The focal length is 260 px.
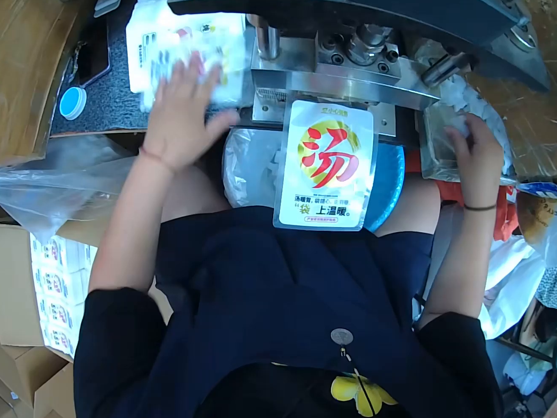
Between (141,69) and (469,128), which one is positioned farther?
(141,69)

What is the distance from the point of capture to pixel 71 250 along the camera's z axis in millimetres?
682

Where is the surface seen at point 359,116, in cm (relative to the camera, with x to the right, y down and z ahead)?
(10.7, -12.2, 32.0)

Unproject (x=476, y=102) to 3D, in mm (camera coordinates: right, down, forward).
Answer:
(332, -177, 320)

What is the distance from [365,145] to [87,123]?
0.454 m

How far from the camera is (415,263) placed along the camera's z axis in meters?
0.483

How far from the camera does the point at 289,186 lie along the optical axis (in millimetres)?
333

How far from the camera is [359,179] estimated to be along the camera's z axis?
0.336 metres

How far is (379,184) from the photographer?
54.2 centimetres

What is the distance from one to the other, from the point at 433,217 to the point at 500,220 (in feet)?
0.776

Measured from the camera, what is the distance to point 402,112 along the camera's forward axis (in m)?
0.494

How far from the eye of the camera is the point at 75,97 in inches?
13.02

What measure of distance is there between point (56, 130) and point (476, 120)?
0.709 metres

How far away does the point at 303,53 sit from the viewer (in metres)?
0.221

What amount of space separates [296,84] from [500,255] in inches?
31.64

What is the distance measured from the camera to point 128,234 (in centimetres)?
30.7

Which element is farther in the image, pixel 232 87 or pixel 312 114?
pixel 232 87

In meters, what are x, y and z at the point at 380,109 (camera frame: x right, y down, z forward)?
(0.158, -0.153, 0.364)

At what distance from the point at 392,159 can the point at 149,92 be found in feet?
1.596

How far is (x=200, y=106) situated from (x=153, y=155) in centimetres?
9.7
